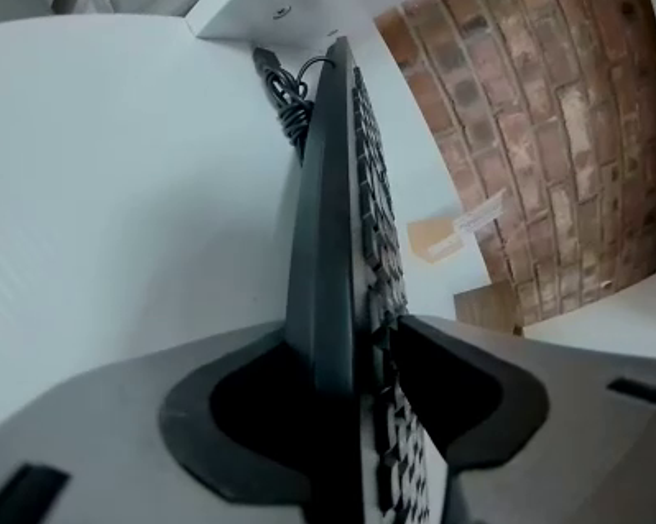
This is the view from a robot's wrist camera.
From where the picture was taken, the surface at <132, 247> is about 2.9 inches away.
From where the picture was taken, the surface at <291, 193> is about 5.9 inches away.
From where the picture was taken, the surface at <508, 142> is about 12.6 inches away.
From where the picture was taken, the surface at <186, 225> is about 3.6 inches away.
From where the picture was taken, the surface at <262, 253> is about 4.8 inches away.
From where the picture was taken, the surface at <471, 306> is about 17.4 inches away.
